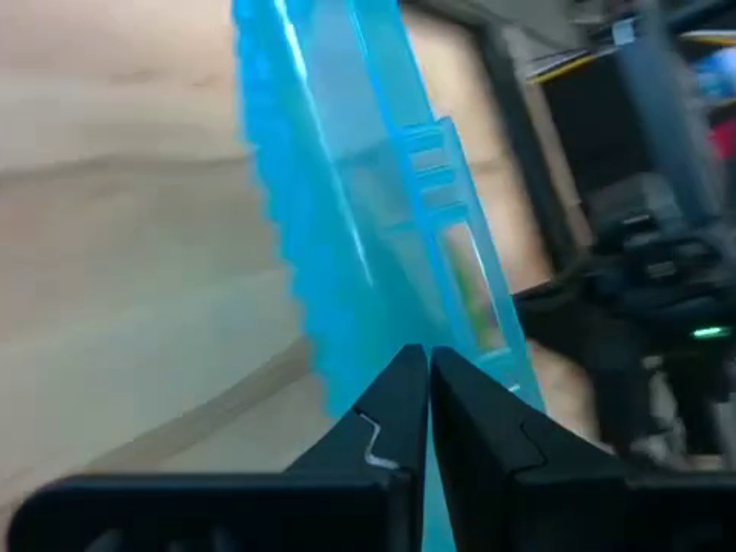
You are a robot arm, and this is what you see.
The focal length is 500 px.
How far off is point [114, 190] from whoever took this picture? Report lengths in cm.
Approximately 18.9 cm.
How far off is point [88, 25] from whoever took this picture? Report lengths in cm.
Approximately 19.9 cm.
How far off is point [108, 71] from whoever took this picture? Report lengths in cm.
Approximately 20.1 cm.
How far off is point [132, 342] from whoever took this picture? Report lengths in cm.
Approximately 17.8 cm.
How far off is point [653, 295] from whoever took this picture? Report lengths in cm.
Approximately 27.6 cm.
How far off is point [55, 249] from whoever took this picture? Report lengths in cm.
Approximately 16.8 cm.
